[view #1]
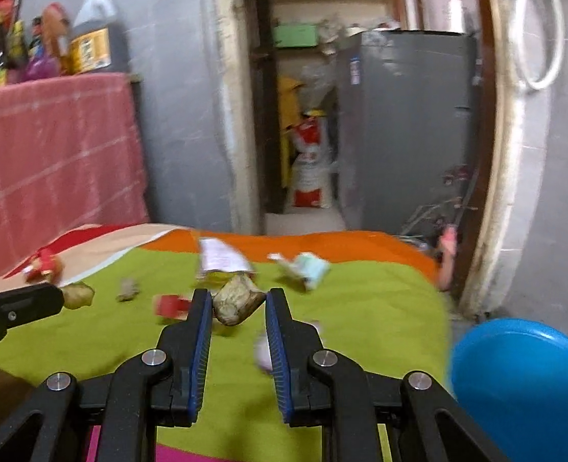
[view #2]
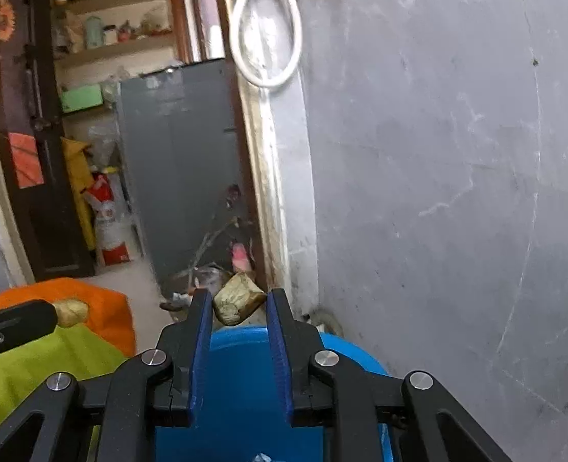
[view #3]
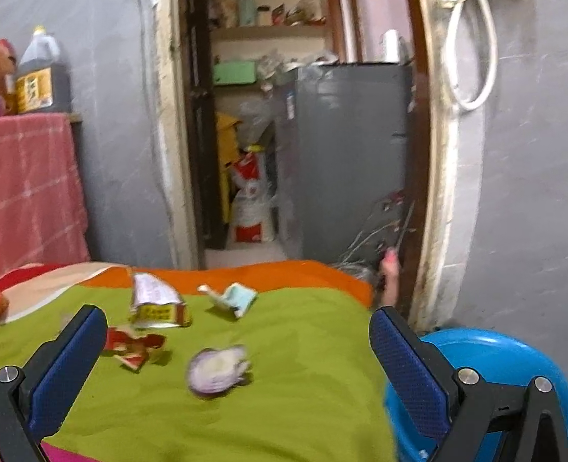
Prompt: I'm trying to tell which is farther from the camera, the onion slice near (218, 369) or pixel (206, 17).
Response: pixel (206, 17)

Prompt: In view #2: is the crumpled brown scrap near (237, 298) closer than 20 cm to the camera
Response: Yep.

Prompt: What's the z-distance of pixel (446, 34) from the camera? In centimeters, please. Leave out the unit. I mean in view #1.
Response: 83.9

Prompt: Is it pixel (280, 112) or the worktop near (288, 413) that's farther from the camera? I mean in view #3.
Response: pixel (280, 112)

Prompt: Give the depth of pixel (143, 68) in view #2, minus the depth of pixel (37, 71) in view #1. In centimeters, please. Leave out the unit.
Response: 123.9

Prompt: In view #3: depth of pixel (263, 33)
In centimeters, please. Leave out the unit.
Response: 170.2

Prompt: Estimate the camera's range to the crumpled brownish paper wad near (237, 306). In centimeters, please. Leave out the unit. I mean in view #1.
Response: 11.6

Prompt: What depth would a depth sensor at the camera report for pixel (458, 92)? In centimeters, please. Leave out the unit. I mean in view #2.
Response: 37.1

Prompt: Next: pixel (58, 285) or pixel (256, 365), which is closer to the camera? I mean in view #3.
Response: pixel (256, 365)

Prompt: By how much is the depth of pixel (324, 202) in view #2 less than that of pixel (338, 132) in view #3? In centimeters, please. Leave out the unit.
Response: 24.9

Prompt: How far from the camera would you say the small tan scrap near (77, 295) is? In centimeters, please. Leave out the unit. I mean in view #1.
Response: 15.9

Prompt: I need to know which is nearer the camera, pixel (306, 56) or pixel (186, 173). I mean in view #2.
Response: pixel (306, 56)

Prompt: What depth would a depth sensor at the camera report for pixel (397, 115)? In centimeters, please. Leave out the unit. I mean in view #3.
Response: 107.0

